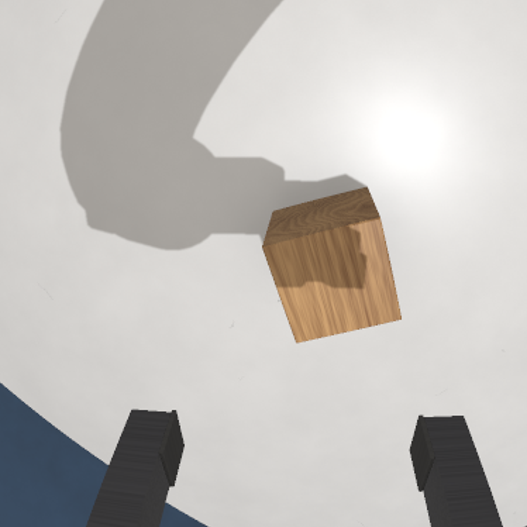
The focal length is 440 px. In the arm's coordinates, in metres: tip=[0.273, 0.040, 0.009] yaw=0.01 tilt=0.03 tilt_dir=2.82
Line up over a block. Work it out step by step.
Block: at (331, 265)
Where the gripper would land: (304, 288)
Error right in the image ≈ 0.013 m
Error up in the image ≈ 0.013 m
Image right, in the arm's axes = (cos(yaw), sin(yaw)) = (cos(0.01), sin(0.01)) = (1.000, 0.010)
Image up, in the arm's axes = (-sin(yaw), cos(yaw)) = (-0.010, 1.000)
Move = error right × image right + error up × image up = 0.013 × (1.000, 0.010) + 0.013 × (-0.010, 1.000) = (0.013, 0.013) m
New position = tip + move = (0.273, 0.040) + (0.013, 0.013) = (0.286, 0.053) m
Length of the move = √(0.013² + 0.013²) = 0.018 m
Lined up to begin with (within 0.02 m)? 0.018 < 0.02, so yes
